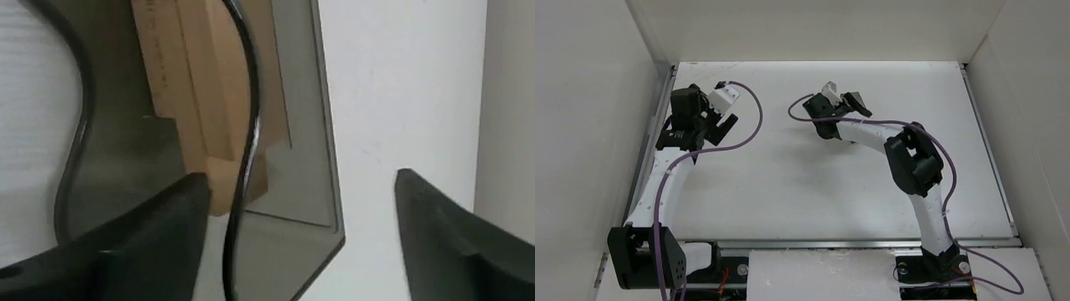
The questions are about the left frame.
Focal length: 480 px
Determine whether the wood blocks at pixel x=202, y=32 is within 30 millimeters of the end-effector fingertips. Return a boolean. False
